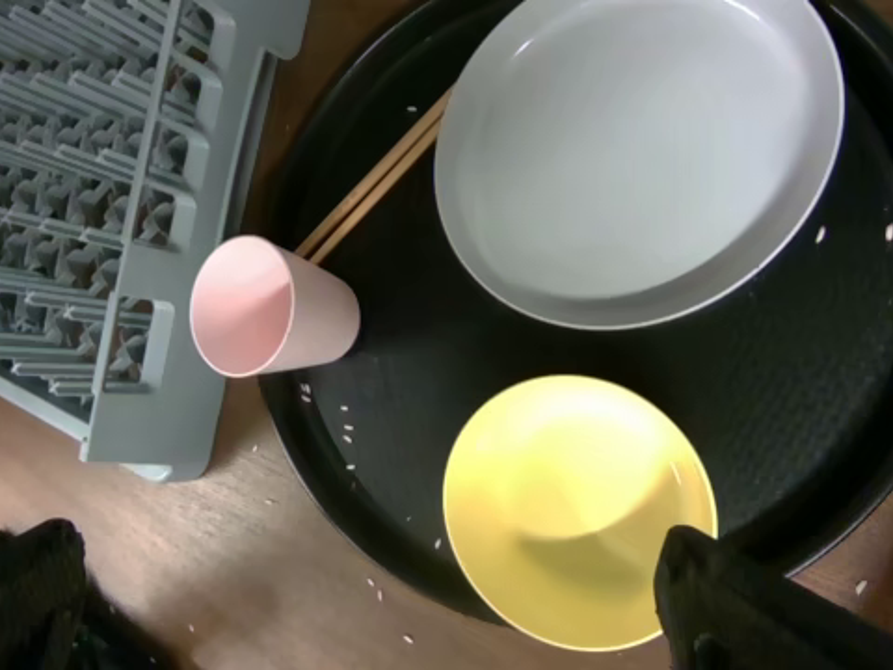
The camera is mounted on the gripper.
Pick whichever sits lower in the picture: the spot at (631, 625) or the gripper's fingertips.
The spot at (631, 625).
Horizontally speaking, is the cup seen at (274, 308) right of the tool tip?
No.
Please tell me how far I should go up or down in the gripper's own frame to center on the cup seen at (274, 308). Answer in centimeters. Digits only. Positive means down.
6.5
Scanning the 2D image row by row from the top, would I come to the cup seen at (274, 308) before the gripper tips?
Yes.
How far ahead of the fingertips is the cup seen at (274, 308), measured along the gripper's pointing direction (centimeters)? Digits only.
26.1
